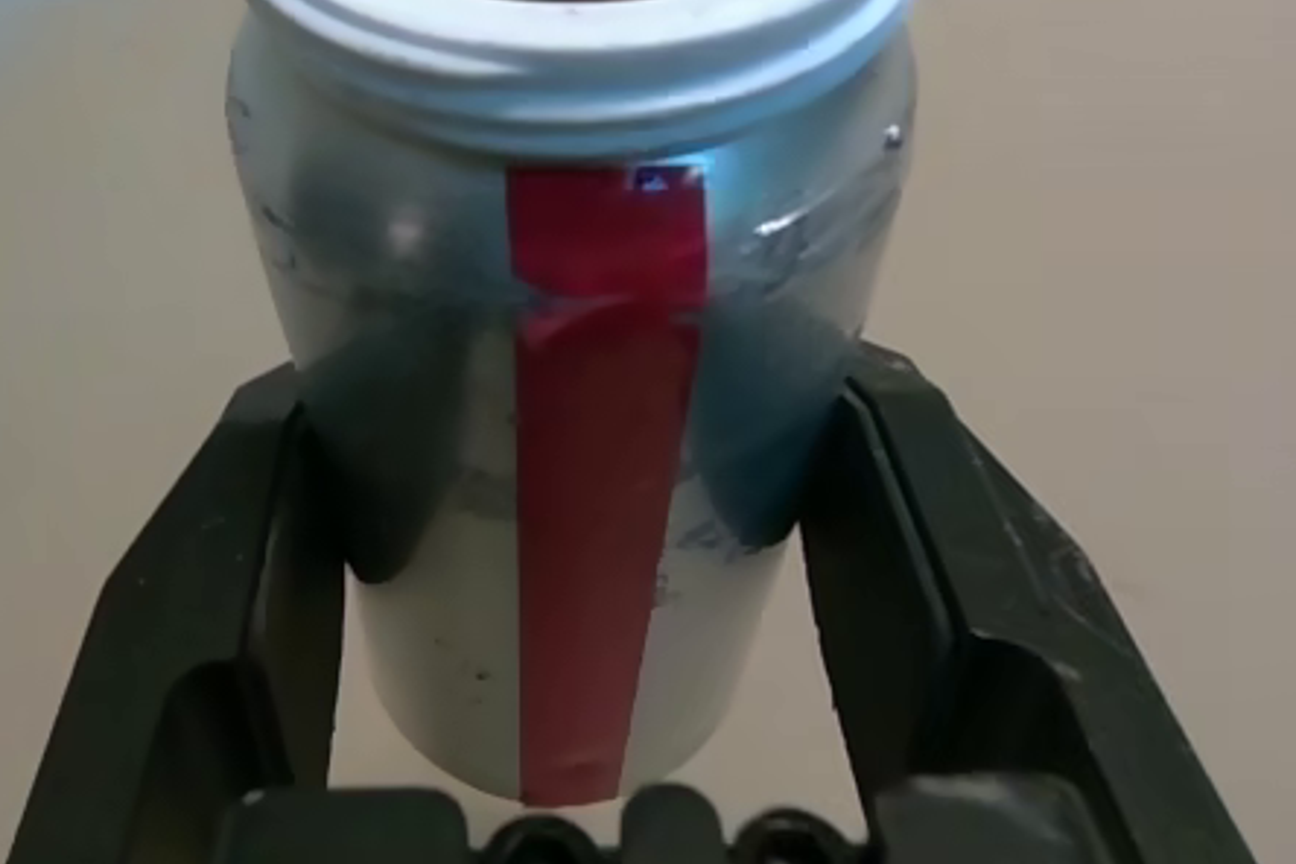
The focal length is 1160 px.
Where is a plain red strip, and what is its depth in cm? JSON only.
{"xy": [608, 243], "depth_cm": 6.8}
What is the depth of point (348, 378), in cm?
8.3
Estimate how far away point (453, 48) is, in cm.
6.1
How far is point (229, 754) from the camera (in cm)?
7.8
